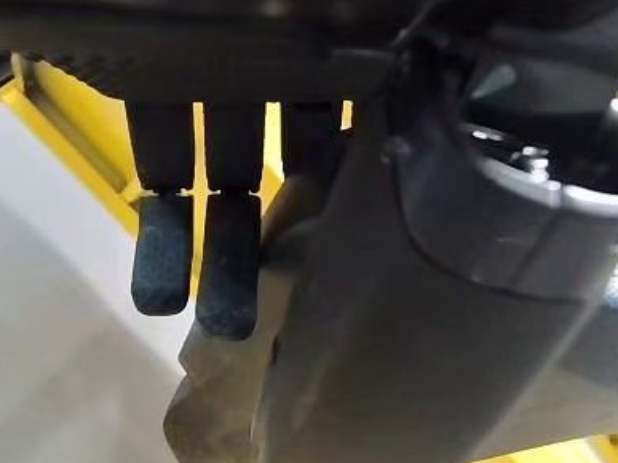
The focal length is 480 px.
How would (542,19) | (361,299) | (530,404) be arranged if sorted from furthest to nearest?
(530,404), (361,299), (542,19)

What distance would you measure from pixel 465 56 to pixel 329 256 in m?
0.040

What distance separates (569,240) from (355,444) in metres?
0.067

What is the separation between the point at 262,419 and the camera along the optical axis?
121 mm

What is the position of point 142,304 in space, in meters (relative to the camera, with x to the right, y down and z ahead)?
(-0.046, 0.020, 0.133)

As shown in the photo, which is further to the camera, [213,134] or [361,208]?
[213,134]

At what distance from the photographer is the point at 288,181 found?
0.142m

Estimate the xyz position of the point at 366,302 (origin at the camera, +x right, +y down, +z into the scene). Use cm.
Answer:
(0.9, 1.2, 8.3)

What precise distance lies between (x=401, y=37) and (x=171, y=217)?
94 millimetres

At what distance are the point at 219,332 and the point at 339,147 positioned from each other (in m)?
0.057

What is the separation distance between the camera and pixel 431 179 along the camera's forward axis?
0.220 ft

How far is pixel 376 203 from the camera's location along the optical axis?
7.5cm

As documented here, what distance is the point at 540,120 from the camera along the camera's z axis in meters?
0.067

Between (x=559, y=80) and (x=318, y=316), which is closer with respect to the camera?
(x=559, y=80)

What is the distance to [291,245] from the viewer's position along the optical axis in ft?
0.420

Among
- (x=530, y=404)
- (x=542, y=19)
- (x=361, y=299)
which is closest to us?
(x=542, y=19)

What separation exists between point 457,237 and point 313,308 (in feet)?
0.119

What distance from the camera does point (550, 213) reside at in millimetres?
63

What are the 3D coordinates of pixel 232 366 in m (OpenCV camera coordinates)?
(-0.024, 0.042, 0.155)

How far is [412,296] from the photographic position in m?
0.077

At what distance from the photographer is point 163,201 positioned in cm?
13.8

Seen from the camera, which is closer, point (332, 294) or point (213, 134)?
point (332, 294)

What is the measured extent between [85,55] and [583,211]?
0.221 ft
